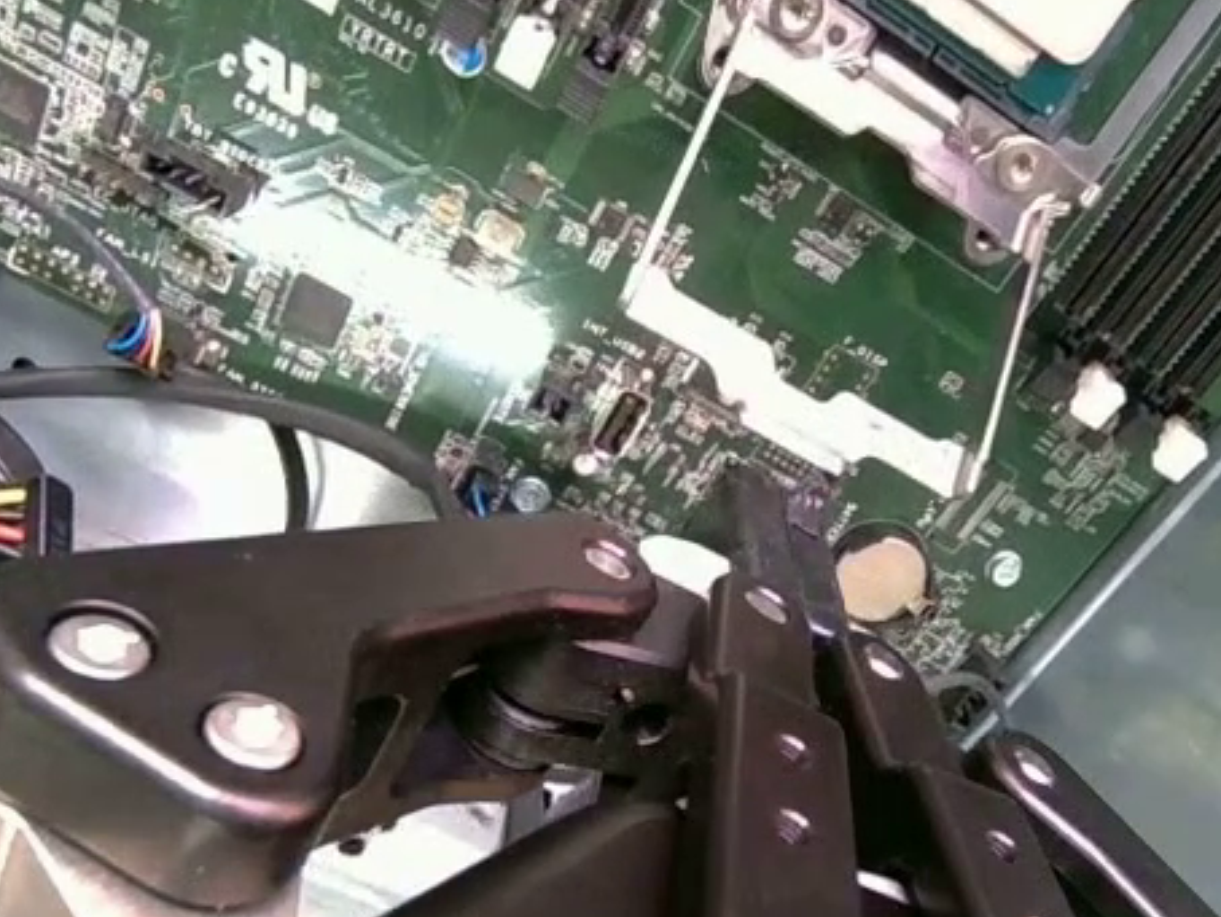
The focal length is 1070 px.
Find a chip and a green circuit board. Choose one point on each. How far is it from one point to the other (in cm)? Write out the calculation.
Chip: pixel (316, 310), depth ~ 19.7 cm
Green circuit board: pixel (437, 243), depth ~ 19.2 cm
Gap in the image plane ~ 2.6 cm
Depth gap = 19.7 - 19.2 = 0.5 cm
Total distance = sqrt(gap in the image plane**2 + depth gap**2) = sqrt(2.6**2 + 0.5**2) = 2.6 cm
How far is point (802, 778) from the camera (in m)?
0.089
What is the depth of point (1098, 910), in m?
0.108
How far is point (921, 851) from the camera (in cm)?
9.5
